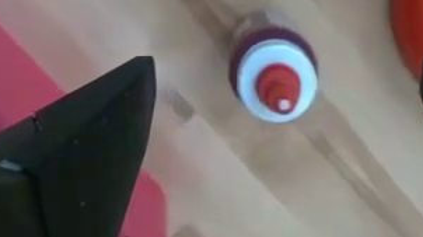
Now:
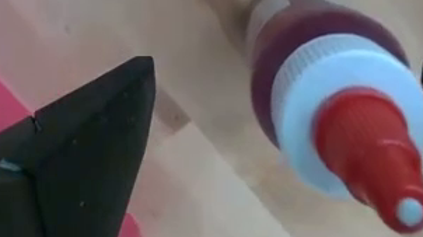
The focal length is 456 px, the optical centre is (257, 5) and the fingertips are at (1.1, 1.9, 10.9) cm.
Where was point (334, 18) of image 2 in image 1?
[274, 33]
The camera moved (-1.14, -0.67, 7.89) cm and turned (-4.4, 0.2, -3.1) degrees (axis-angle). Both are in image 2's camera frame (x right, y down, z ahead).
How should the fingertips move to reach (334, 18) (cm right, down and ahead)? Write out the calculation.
Same point in image 1: (274, 33)
Lens distortion: small
With the camera's turn undone = (274, 33) rotated by (4.4, -0.2, 3.1) degrees = (272, -1)
Disparity in x = 272 - 334 = -62 px
Pixels from centre = 272 - 257 = 15 px
Depth = (focal length * move right - pixels from centre * move ahead) / disparity = (456 * (-1.14) - 15 * 7.89) / (-62) = (-519.84 - 118.35) / (-62) = -638.19 / (-62) = 10.3 cm
Right of the camera = (x - centre x) * depth / focal length = (334 - 257) * 10.3 / 456 = 1.7 cm
Down from the camera = (y - centre y) * depth / focal length = (18 - 5) * 10.3 / 456 = 0.3 cm
Offset = (right, down, depth) - fingertips = (1.7, 0.3, 10.3) - (1.1, 1.9, 10.9) = (0.6, -1.6, -0.6) cm
Between the fingers? maybe
